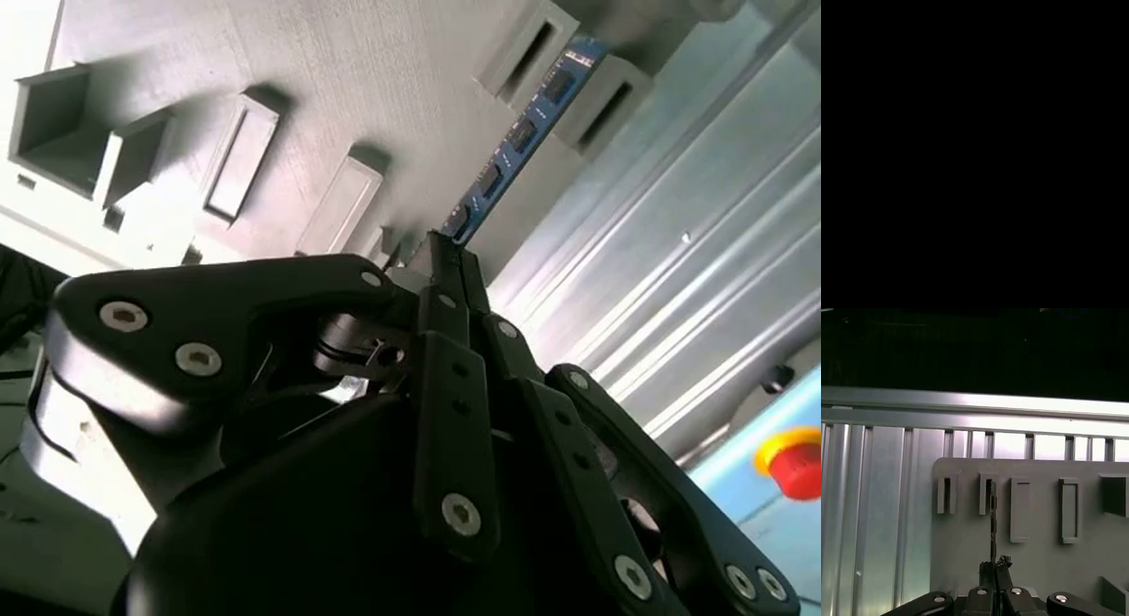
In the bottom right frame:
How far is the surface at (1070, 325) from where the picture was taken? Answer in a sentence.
The surface at (1070, 325) is at a depth of 103.3 cm.

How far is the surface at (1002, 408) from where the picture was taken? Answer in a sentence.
The surface at (1002, 408) is at a depth of 24.9 cm.

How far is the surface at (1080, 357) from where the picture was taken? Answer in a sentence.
The surface at (1080, 357) is at a depth of 102.2 cm.

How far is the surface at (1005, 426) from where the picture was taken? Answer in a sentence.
The surface at (1005, 426) is at a depth of 24.9 cm.

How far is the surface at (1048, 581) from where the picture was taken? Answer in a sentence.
The surface at (1048, 581) is at a depth of 23.5 cm.

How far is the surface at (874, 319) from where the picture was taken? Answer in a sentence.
The surface at (874, 319) is at a depth of 101.4 cm.

